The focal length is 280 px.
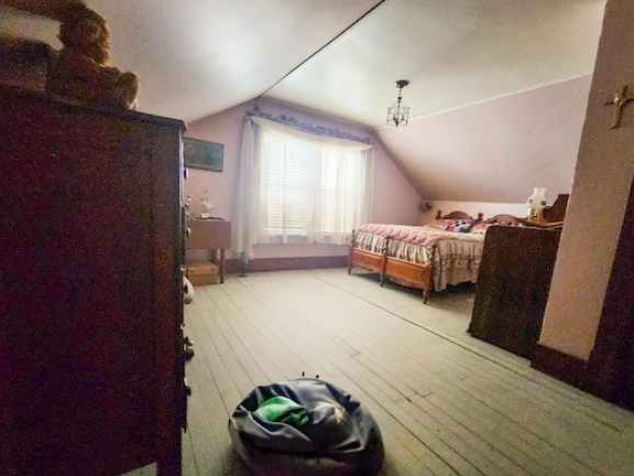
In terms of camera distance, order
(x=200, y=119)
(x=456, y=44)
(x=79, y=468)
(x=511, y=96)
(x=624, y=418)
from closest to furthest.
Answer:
(x=79, y=468)
(x=624, y=418)
(x=456, y=44)
(x=511, y=96)
(x=200, y=119)

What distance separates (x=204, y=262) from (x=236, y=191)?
109cm

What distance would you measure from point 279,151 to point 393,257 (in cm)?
225

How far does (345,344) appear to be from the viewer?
1953mm

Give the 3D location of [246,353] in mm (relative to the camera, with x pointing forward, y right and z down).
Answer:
(1782, -457, 752)

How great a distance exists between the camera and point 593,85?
1.57 m

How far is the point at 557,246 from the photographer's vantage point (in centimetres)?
174

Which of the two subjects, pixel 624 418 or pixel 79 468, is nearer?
pixel 79 468

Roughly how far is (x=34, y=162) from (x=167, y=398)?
0.69 metres

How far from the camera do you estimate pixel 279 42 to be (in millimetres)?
1878

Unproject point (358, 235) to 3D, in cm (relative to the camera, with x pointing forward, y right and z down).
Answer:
(414, 63, -3)

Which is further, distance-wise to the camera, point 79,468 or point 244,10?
point 244,10

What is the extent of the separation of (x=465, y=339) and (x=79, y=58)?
257 cm

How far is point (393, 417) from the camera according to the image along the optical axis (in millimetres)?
1255

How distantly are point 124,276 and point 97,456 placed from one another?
0.52 metres

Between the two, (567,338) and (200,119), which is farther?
(200,119)

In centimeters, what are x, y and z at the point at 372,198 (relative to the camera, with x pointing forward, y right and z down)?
(500, 102, -69)

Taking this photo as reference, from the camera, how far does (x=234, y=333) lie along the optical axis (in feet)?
6.77

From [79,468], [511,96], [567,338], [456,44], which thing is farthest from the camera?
[511,96]

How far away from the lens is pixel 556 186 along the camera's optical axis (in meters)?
3.44

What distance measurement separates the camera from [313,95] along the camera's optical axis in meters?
3.64

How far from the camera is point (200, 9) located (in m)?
1.30

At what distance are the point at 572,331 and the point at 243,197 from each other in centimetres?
360
